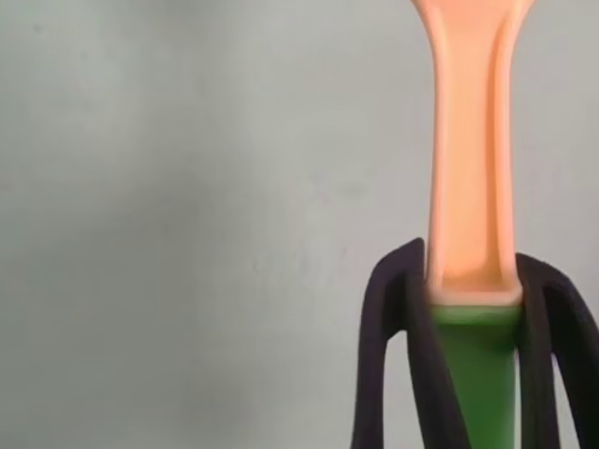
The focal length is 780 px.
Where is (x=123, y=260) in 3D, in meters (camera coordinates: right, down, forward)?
(-0.050, 0.011, 0.236)

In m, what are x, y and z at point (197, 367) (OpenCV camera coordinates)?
(-0.029, 0.042, 0.233)

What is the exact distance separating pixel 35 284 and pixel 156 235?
36mm

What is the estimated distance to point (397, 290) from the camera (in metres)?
0.117

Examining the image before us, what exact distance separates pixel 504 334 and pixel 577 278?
5.48 inches

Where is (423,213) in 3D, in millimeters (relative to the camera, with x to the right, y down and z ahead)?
(39, -3, 240)

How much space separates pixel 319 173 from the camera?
24.0 centimetres

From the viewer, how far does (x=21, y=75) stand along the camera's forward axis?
0.792ft

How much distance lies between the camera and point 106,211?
237 mm

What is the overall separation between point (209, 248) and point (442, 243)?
0.129 metres

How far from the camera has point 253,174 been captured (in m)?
0.240

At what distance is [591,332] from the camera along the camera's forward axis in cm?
10.0

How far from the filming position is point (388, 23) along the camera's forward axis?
247 mm

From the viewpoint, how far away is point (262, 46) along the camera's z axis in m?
0.244

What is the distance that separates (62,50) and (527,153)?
14.2cm

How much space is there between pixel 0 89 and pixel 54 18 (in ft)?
0.085

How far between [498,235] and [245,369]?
0.133 meters

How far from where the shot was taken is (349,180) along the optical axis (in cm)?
24.1
